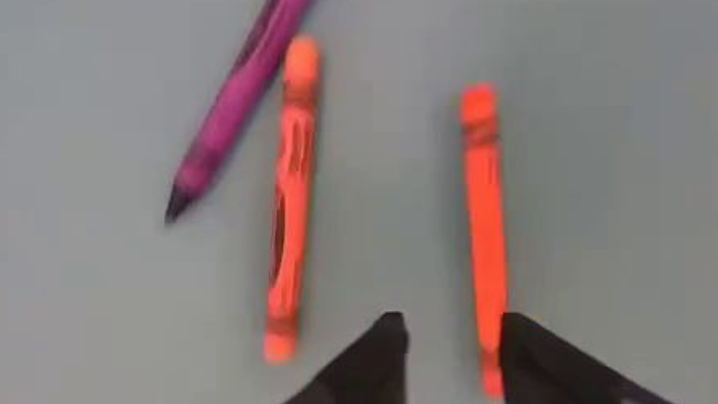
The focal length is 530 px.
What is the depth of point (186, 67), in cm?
15.7
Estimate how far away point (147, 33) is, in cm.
15.6
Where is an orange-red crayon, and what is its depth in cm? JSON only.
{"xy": [303, 52], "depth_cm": 14.4}
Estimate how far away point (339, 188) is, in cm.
16.1
